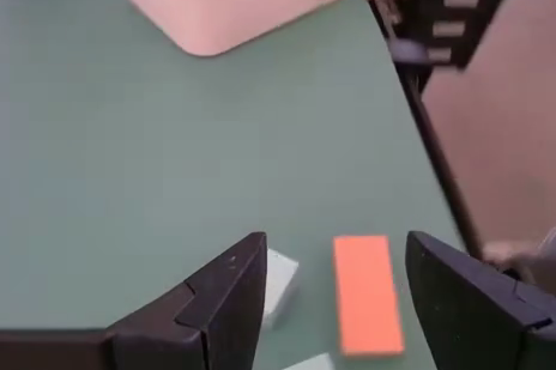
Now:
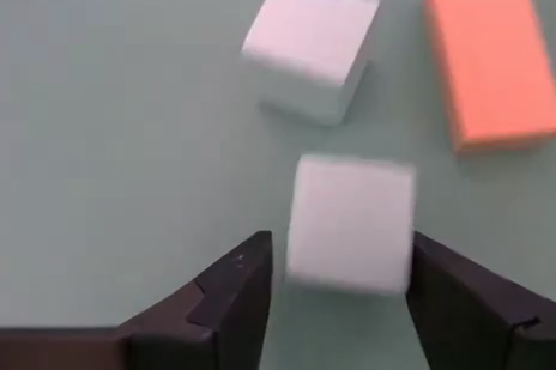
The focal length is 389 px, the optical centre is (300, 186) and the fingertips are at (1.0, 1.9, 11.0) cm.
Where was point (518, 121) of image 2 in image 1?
[376, 344]
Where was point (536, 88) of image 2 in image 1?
[388, 322]
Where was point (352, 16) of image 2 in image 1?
[284, 269]
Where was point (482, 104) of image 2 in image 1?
[356, 330]
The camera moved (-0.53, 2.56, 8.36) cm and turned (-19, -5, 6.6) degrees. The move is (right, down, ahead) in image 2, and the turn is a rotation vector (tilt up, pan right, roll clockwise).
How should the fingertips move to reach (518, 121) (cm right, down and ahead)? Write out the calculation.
In image 1: (376, 344)
Lens distortion: small
Without the rotation = (376, 344) rotated by (19, 5, -6.6) degrees = (415, 198)
Shift in x = 415 - 518 = -103 px
Pixels from centre = 415 - 300 = 115 px
Depth = (focal length × move right - pixels from centre × move ahead) / shift = (389 × (-0.53) - 115 × 8.36) / (-103) = (-206.17 - 961.4) / (-103) = -1167.57 / (-103) = 11.3 cm
Right of the camera = (x - centre x) × depth / focal length = (518 - 300) × 11.3 / 389 = 6.3 cm
Down from the camera = (y - centre y) × depth / focal length = (121 - 186) × 11.3 / 389 = -1.9 cm
Offset = (right, down, depth) - fingertips = (6.3, -1.9, 11.3) - (1.0, 1.9, 11.0) = (5.3, -3.8, 0.3) cm
If I closed now, would that point be between the fingertips? no
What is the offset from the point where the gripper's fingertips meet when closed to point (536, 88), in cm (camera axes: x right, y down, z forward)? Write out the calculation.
In image 1: (388, 322)
Lens distortion: small
Without the rotation = (388, 322) rotated by (19, 5, -6.6) degrees = (426, 177)
Shift in x = 426 - 536 = -110 px
Pixels from centre = 426 - 300 = 126 px
Depth = (focal length × move right - pixels from centre × move ahead) / shift = (389 × (-0.53) - 126 × 8.36) / (-110) = (-206.17 - 1053.36) / (-110) = -1259.53 / (-110) = 11.5 cm
Right of the camera ≈ 7.1 cm
Down from the camera ≈ -3.0 cm
Offset = (right, down, depth) - fingertips = (7.1, -3.0, 11.5) - (1.0, 1.9, 11.0) = (6.1, -4.9, 0.5) cm
If I closed now, would that point be between the fingertips? no
